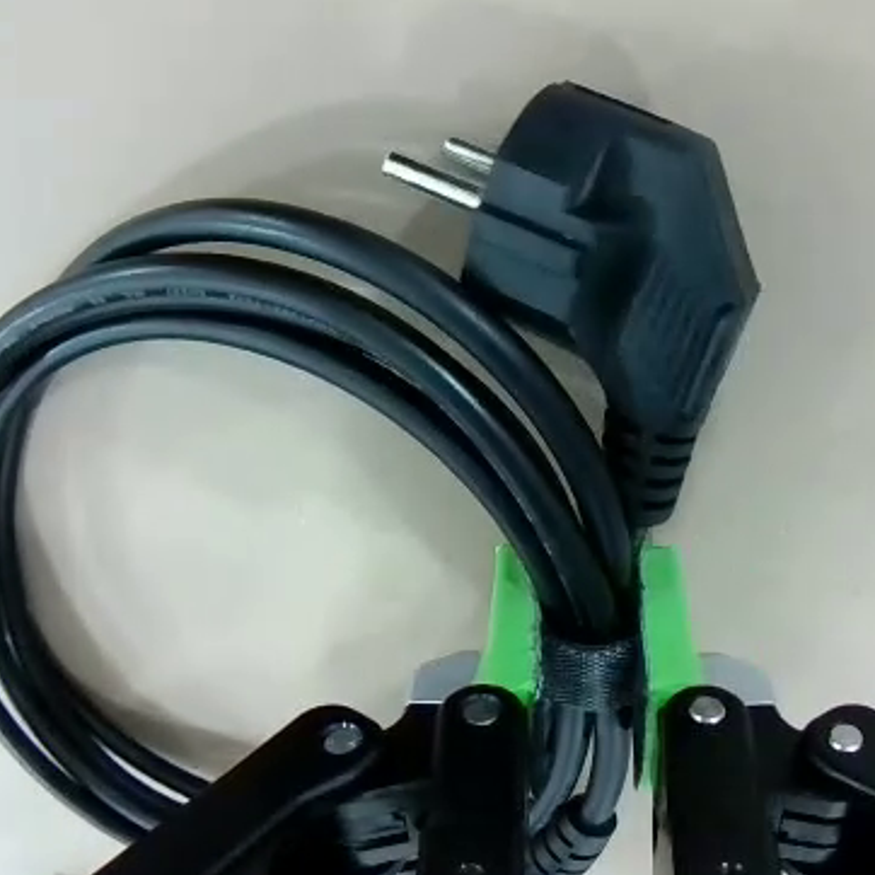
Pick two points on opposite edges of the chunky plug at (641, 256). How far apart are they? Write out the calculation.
Actual span ≈ 3.5 cm
Edges: (537, 330), (729, 195)
Span in the image = √((729 - 537)² + (330 - 195)²) = 235 px
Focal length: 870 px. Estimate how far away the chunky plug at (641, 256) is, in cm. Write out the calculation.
Distance from the camera = focal length × actual span / span in the image = 870 × 3.5 / 235 = 13.0 cm
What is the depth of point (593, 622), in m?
0.136
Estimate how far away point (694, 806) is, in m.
0.085
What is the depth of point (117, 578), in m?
0.166
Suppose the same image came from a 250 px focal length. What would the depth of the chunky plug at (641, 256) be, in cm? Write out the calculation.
Distance from the camera = focal length × actual span / span in the image = 250 × 3.5 / 235 = 3.7 cm
